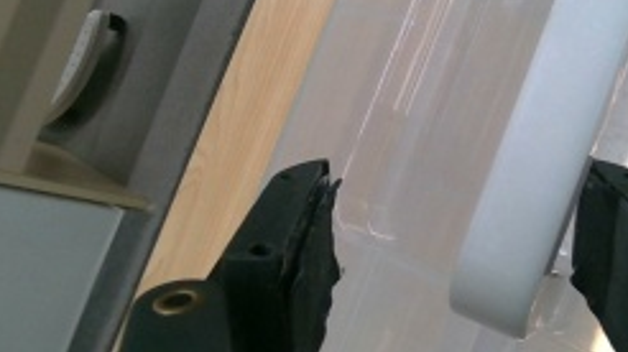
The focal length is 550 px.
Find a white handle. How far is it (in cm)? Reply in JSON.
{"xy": [552, 108], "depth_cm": 8.0}
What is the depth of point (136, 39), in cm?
171.1
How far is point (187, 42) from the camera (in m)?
1.563
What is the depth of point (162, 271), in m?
0.464
